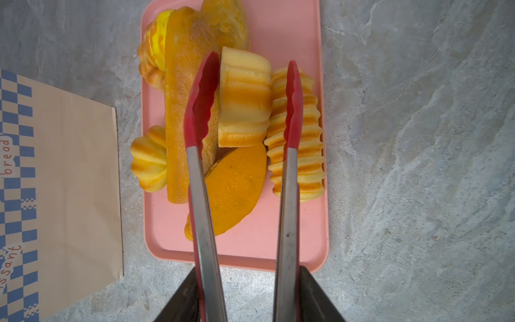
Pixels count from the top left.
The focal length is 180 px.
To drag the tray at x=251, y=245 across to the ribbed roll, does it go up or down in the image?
up

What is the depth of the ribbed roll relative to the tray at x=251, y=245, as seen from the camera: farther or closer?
closer

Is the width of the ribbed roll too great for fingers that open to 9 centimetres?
nope

